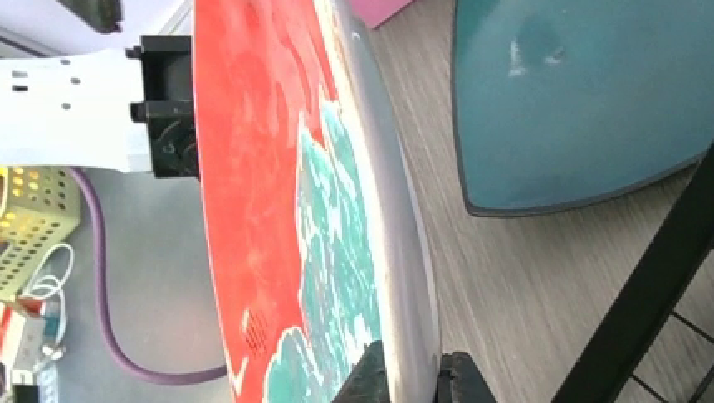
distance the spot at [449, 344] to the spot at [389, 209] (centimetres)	33.3
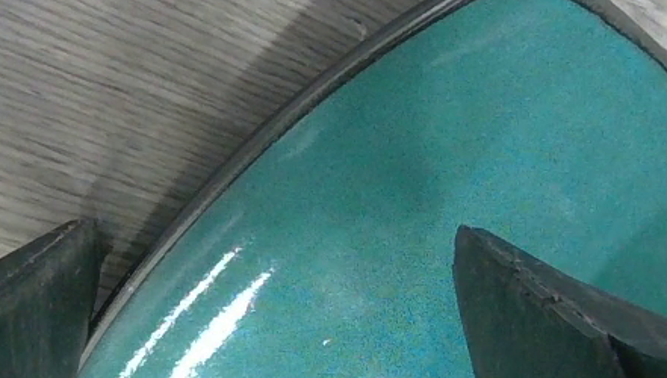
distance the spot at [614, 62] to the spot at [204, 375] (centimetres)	12.3
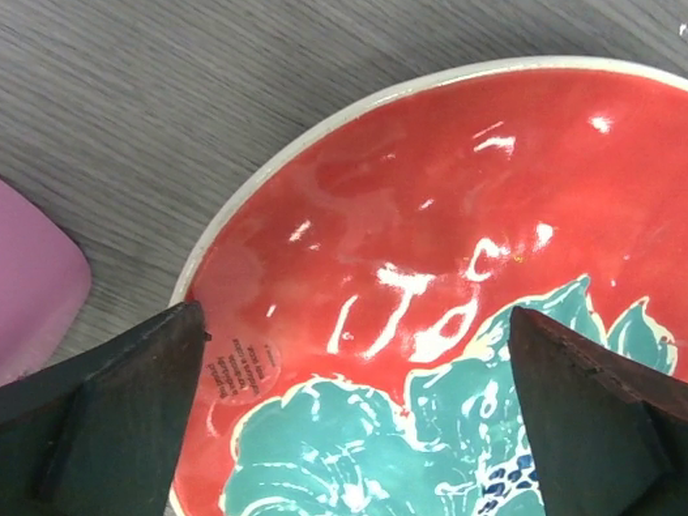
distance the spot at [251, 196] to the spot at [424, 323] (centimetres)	6.9
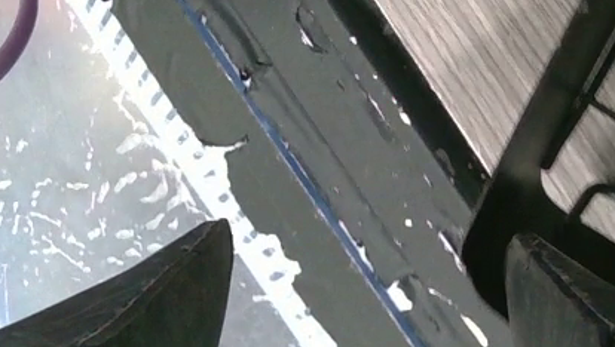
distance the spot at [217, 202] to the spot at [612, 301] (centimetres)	23.1
